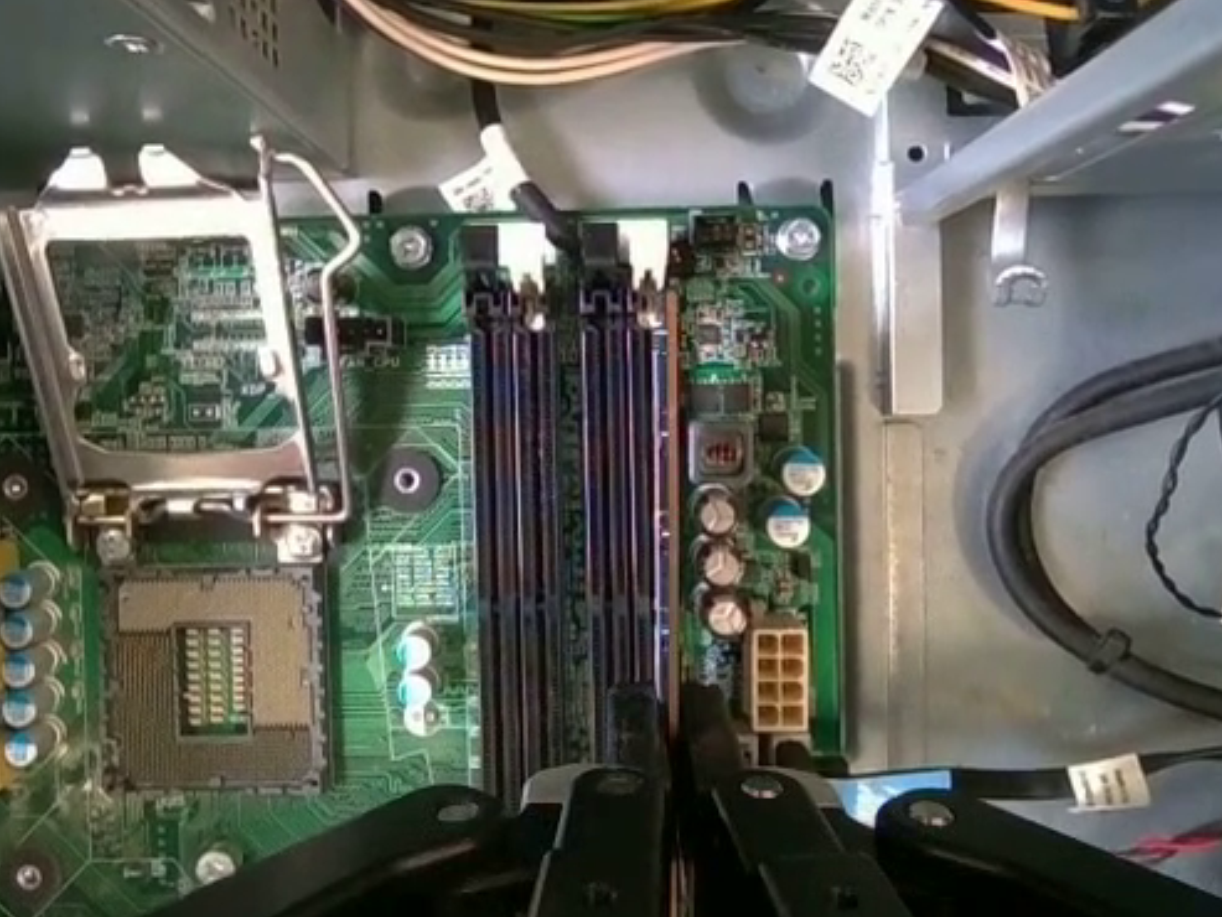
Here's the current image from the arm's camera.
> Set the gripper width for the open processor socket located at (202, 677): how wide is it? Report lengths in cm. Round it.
4cm
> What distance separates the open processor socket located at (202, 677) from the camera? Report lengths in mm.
185mm
